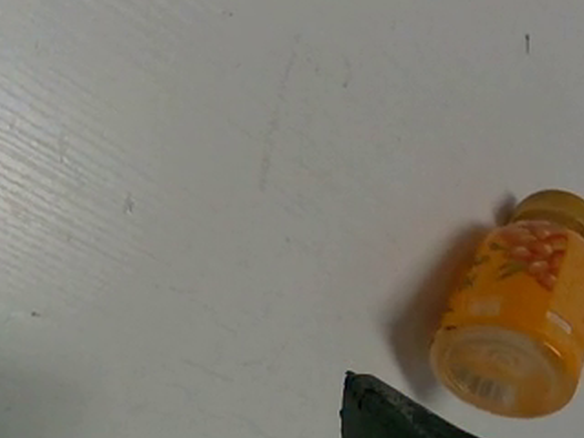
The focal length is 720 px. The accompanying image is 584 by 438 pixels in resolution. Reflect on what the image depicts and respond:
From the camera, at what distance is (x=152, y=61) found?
258mm

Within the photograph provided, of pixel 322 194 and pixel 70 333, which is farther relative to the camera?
pixel 322 194

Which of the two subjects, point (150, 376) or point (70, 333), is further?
point (150, 376)

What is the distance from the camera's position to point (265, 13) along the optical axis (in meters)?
0.29

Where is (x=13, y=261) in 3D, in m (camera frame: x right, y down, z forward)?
(-0.090, 0.013, 0.223)

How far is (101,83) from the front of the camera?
244 millimetres

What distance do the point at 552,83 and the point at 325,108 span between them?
0.581 ft

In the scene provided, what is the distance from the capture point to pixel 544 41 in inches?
16.86

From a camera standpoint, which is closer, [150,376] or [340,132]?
[150,376]

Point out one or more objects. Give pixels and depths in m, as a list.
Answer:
- orange bottle (519, 307): 0.338 m

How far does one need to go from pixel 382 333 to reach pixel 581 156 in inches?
7.54

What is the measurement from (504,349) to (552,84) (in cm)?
17.3

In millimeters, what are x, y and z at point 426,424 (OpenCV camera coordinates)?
(21, 32, 114)

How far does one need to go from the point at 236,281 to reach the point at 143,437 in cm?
7.1

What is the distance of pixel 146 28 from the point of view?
25.6 centimetres

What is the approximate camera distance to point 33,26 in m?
0.23

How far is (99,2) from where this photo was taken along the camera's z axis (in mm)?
243

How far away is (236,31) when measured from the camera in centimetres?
28.4
